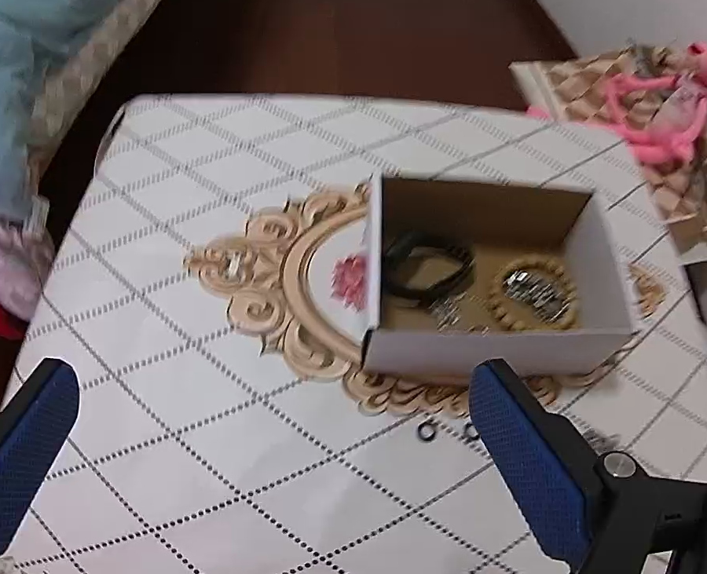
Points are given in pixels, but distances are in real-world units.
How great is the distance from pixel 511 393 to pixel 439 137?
0.397 metres

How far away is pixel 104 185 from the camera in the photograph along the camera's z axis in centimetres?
39.6

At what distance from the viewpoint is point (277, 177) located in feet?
1.362

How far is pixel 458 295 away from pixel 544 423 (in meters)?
0.275

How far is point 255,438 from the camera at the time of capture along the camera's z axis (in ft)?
0.978

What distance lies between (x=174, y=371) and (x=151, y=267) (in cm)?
9.2

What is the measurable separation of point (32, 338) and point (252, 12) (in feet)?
4.737

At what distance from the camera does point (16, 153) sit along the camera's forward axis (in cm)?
37.0

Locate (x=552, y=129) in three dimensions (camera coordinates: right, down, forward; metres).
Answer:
(0.223, -0.161, 0.475)

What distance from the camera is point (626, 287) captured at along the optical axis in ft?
0.960

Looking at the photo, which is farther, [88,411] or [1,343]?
[1,343]

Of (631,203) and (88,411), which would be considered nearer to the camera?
(88,411)

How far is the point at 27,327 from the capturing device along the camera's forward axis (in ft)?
1.818

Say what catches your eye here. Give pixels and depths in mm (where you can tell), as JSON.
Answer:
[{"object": "black band", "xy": [425, 271]}, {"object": "open cardboard box", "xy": [496, 353]}, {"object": "wooden bead bracelet", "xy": [535, 294]}, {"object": "patterned table", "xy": [236, 514], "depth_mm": 272}]

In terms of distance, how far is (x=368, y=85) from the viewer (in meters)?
1.202

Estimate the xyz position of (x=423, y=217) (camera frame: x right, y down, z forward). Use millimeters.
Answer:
(53, -52, 362)

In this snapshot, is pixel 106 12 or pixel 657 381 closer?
pixel 657 381

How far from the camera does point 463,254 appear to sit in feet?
1.208
